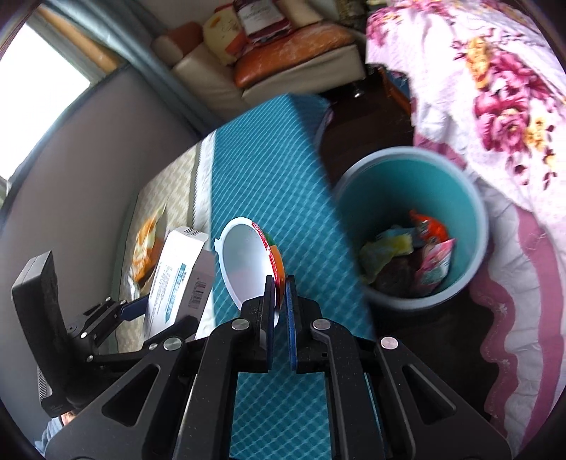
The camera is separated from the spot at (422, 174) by 29.2 centimetres.
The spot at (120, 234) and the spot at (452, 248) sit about 87.9 centimetres from each other.
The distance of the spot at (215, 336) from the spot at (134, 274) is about 34.2 centimetres.
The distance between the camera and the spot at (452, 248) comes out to 28.2 centimetres.
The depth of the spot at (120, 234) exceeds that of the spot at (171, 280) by 42.0 centimetres.
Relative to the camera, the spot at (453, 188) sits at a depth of 25.1 centimetres.
